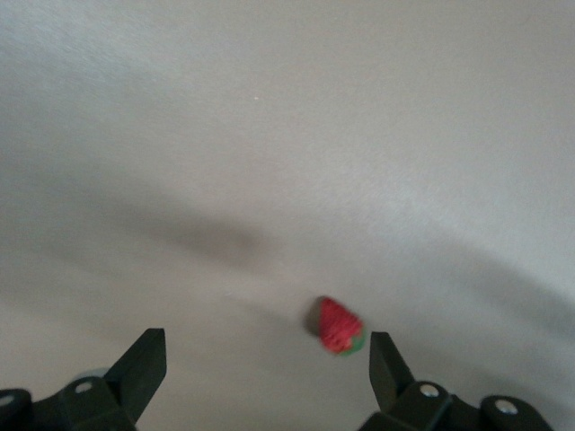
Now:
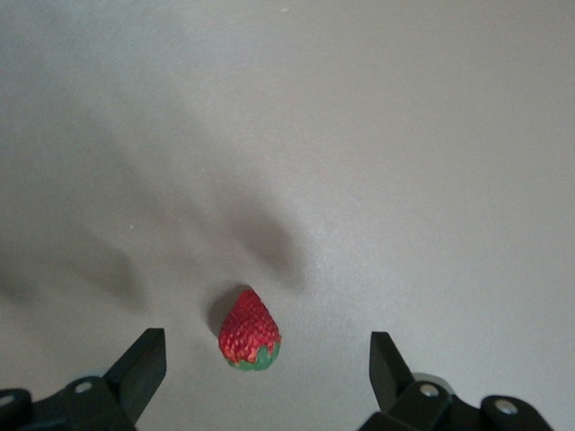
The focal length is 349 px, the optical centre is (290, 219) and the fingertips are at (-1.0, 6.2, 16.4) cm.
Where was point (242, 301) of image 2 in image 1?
[324, 309]
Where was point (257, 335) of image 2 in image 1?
[345, 329]
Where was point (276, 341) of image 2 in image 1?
[360, 327]
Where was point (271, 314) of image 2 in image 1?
[348, 311]
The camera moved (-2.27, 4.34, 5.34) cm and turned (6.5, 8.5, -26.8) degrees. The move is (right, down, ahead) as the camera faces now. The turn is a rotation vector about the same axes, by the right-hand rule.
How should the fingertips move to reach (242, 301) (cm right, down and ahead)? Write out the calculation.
Same point in image 1: (324, 309)
Lens distortion: small
Corrected for the turn = (324, 309) rotated by (-6.5, -8.5, 26.8) degrees = (219, 346)
Parallax in y = 346 − 301 = 45 px
Pixels from centre = 346 − 219 = 127 px
Depth = (focal length × move down − pixels from centre × move ahead) ÷ parallax = (349 × 4.34 − 127 × 5.34) ÷ 45 = (1514.66 − 678.18) ÷ 45 = 836.48 ÷ 45 = 18.6 cm
Right of the camera = (x − centre x) × depth ÷ focal length = (242 − 290) × 18.6 ÷ 349 = -2.6 cm
Down from the camera = (y − centre y) × depth ÷ focal length = (301 − 219) × 18.6 ÷ 349 = 4.4 cm
From the fingertips = (right, down, depth) − fingertips = (-2.6, 4.4, 18.6) − (-1.0, 6.2, 16.4) = (-1.6, -1.8, 2.2) cm
If I closed now, would that point be between the fingertips? no
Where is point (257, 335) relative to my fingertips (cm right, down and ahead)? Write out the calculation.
Same point in image 1: (345, 329)
Lens distortion: small
Corrected for the turn = (345, 329) rotated by (-6.5, -8.5, 26.8) degrees = (229, 375)
Parallax in y = 375 − 335 = 40 px
Pixels from centre = 375 − 219 = 156 px
Depth = (focal length × move down − pixels from centre × move ahead) ÷ parallax = (349 × 4.34 − 156 × 5.34) ÷ 40 = (1514.66 − 833.04) ÷ 40 = 681.62 ÷ 40 = 17.0 cm
Right of the camera = (x − centre x) × depth ÷ focal length = (257 − 290) × 17.0 ÷ 349 = -1.6 cm
Down from the camera = (y − centre y) × depth ÷ focal length = (335 − 219) × 17.0 ÷ 349 = 5.7 cm
From the fingertips = (right, down, depth) − fingertips = (-1.6, 5.7, 17.0) − (-1.0, 6.2, 16.4) = (-0.6, -0.5, 0.6) cm
If I closed now, would that point be between the fingertips? maybe
